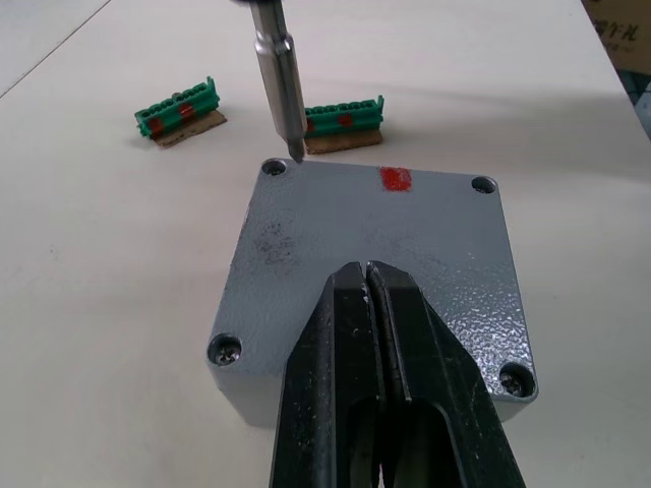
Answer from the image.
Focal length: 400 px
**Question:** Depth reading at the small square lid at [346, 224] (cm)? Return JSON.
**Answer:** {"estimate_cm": 11.6}

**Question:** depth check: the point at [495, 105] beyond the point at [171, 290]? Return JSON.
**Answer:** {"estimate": true}

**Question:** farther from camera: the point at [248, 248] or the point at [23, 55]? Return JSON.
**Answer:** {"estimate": "point at [23, 55]"}

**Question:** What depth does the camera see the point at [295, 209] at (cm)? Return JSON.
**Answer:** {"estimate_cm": 11.9}

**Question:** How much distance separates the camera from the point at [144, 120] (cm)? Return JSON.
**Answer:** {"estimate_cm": 20.7}

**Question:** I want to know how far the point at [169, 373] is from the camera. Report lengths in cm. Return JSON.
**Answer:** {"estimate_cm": 14.1}

